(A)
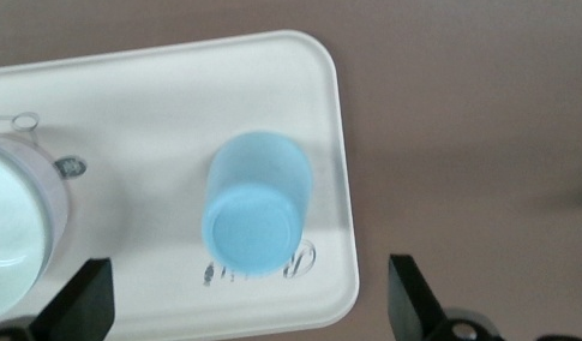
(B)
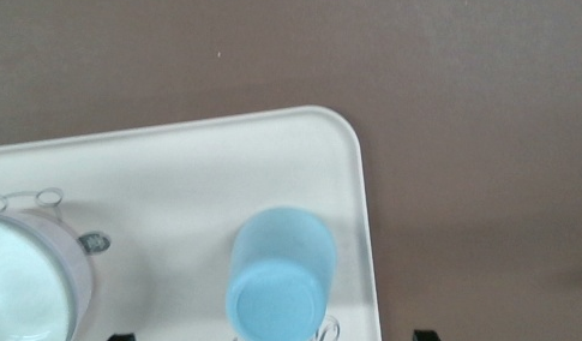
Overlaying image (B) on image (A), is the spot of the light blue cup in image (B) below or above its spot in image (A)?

Below.

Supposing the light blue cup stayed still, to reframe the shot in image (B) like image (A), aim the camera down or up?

Down.

